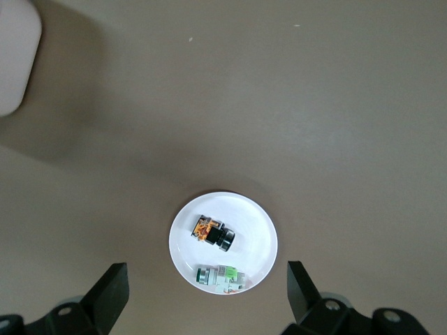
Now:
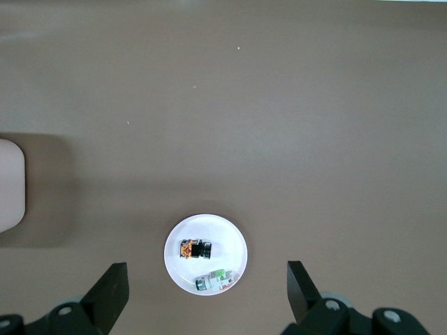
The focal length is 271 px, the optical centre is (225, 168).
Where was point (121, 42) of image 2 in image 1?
out of view
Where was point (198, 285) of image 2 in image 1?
[200, 276]
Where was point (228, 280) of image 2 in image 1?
[238, 286]
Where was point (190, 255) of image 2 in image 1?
[204, 238]
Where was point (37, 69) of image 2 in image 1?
out of view
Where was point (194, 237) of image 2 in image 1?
[216, 217]
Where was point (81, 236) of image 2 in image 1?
[79, 161]
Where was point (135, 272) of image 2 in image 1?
[129, 229]
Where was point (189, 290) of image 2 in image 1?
[186, 277]
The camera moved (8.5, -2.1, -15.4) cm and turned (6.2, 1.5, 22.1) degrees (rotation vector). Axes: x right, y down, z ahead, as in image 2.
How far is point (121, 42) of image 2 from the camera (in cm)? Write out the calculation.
Match in image 1: out of view, so can't triangulate
Depth by eye ≈ 58.8 cm
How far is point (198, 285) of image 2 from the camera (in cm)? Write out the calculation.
Match in image 1: (200, 276)
Lens distortion: small
With the camera's turn undone = (200, 276) rotated by (-6.2, -1.5, -22.1) degrees = (242, 314)
Parallax in x = 242 - 198 = 44 px
Pixels from centre = 242 - 225 = 17 px
Depth = (focal length * move right - pixels from centre * move ahead) / parallax = (271 * 8.5 - 17 * (-15.4)) / 44 = (2303.5 - (-261.8)) / 44 = 2565.3 / 44 = 58.3 cm
